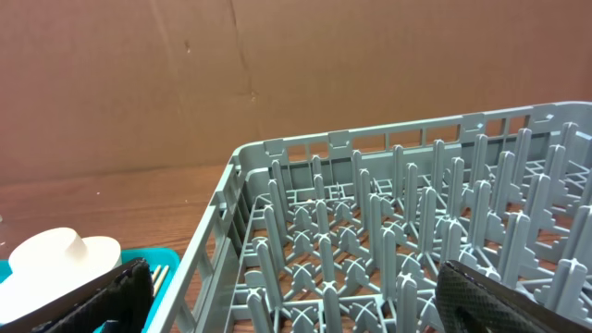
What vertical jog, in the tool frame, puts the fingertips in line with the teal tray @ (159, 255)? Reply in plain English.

For the arm to point straight at the teal tray @ (159, 255), its up/down shift in the gripper's frame is 7.6 inches down.

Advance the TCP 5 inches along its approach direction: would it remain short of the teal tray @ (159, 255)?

Yes

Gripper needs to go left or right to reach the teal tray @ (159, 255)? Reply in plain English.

With respect to the fingers, the teal tray @ (159, 255) is located on the left.

